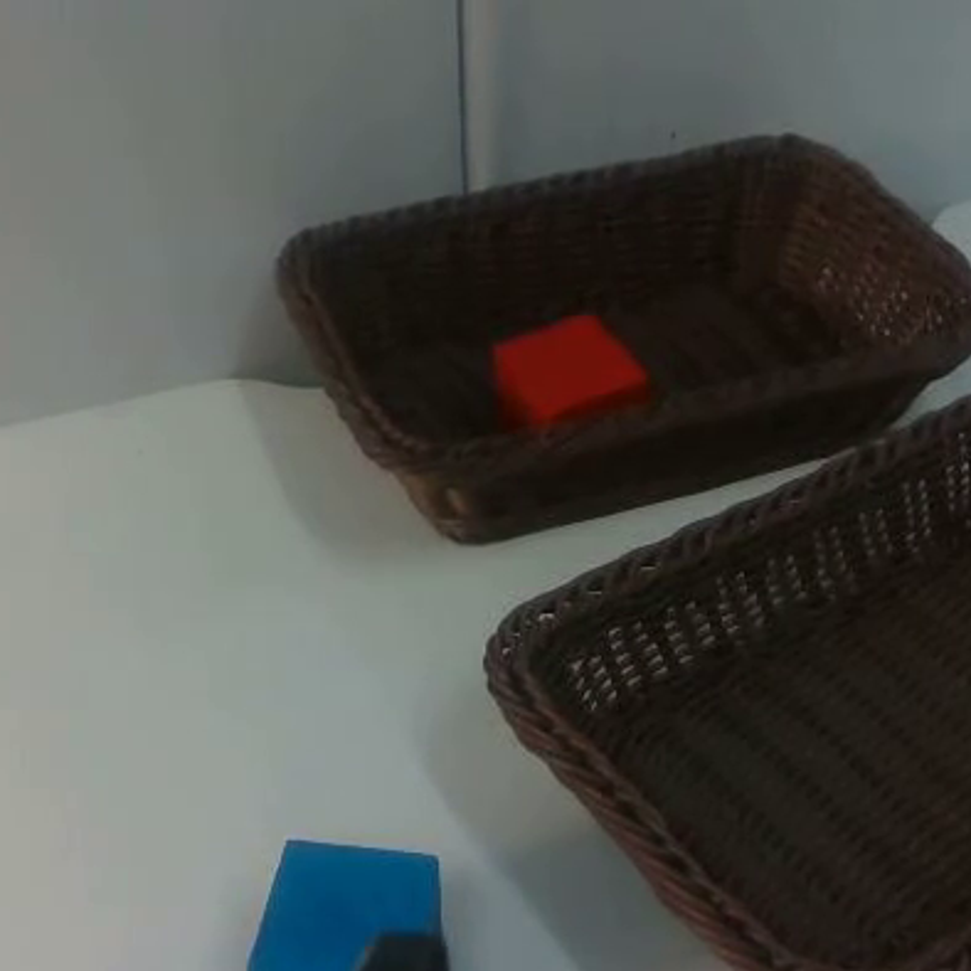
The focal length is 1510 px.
Prompt: Shove the small red cube at x=563, y=370 toward the blue cube at x=338, y=898: does it go right or left in this picture?
Response: left

Prompt: Which way should the wrist shift in the image, right or left, to go from hovering above the blue cube at x=338, y=898 to hovering above the small red cube at x=563, y=370?
Response: right

